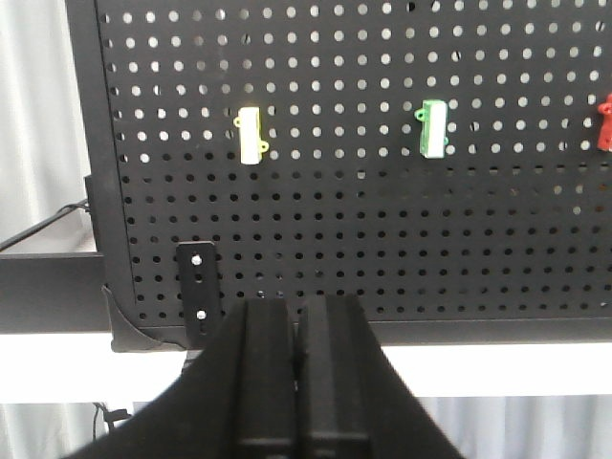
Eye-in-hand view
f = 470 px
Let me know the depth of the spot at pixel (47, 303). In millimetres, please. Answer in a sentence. The spot at pixel (47, 303) appears at a camera distance of 416 mm.
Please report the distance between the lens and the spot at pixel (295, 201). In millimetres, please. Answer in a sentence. The camera sees the spot at pixel (295, 201) at a depth of 354 mm.
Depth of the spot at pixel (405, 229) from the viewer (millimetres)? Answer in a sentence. The camera depth at the spot at pixel (405, 229) is 358 mm.
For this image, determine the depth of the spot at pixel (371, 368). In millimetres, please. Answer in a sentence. In this image, the depth of the spot at pixel (371, 368) is roughly 84 mm.
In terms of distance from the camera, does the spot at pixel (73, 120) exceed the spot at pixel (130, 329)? yes
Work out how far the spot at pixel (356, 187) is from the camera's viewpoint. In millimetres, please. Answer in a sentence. The distance from the camera to the spot at pixel (356, 187) is 350 mm.
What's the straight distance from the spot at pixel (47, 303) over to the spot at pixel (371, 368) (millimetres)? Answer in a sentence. The Euclidean distance from the spot at pixel (47, 303) to the spot at pixel (371, 368) measures 408 mm.
